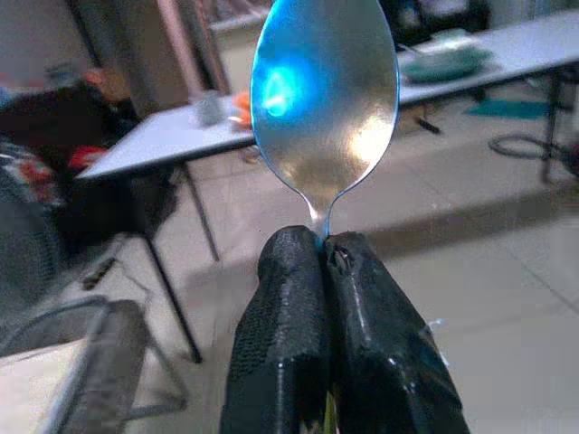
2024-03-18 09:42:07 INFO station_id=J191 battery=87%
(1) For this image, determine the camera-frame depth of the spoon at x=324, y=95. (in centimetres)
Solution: 11.1
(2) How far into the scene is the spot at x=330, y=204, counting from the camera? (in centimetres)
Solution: 11.4
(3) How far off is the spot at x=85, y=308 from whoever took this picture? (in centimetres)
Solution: 79.9
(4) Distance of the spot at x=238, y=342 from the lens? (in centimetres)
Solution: 6.4
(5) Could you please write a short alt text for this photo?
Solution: A dark gripper holds up a shiny metal utensil in a tiled room with white tables in the blurry background.
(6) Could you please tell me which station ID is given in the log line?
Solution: The station ID in the log line is J191.
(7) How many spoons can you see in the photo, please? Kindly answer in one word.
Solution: One
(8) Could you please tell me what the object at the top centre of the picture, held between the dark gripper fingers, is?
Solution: It is a shiny metal spoon, held with its bowl pointing upwards.
